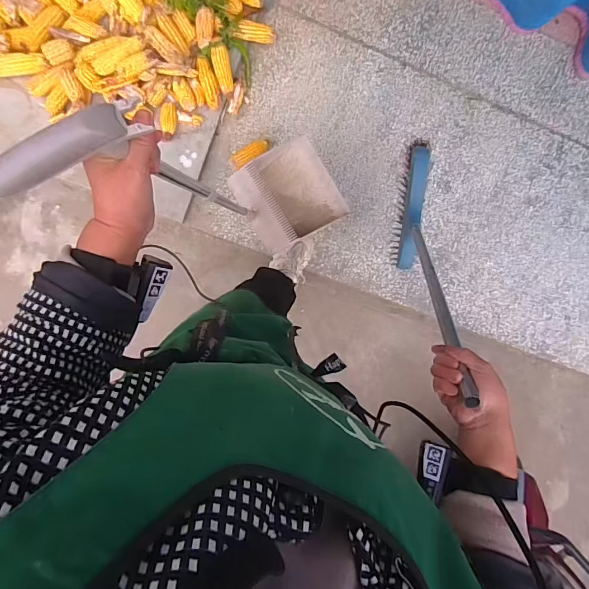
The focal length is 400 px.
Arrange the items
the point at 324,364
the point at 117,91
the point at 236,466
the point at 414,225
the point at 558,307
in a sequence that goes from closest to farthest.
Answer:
the point at 236,466 → the point at 324,364 → the point at 414,225 → the point at 117,91 → the point at 558,307

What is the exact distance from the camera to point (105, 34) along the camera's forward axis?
1.13m

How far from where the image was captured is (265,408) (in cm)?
28.2

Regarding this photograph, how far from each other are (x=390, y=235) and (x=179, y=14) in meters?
0.89

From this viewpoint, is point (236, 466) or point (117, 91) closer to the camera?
point (236, 466)

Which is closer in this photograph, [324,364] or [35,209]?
[324,364]

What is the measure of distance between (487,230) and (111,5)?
4.325 feet

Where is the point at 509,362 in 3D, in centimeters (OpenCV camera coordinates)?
(76.5, 24.2, 143.1)

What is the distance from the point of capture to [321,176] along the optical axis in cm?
113.8

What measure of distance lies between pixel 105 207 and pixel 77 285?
7.5cm

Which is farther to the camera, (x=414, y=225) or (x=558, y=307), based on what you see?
(x=558, y=307)

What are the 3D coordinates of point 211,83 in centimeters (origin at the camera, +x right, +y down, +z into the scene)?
(-24.4, -62.0, 118.3)

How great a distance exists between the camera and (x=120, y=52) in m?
1.10

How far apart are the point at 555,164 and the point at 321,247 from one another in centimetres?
85.1

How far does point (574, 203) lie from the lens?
1.40m

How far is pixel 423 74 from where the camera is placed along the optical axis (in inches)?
50.57

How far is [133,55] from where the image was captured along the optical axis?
1106 millimetres

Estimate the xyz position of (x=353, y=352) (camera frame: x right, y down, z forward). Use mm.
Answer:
(203, 199, 1387)

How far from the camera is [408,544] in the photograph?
0.25 metres

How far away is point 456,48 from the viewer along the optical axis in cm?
129.1

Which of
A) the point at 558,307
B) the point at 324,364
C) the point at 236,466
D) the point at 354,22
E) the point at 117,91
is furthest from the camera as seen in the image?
the point at 558,307

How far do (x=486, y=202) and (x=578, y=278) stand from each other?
0.44 metres

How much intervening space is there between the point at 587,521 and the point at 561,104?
154.4 cm
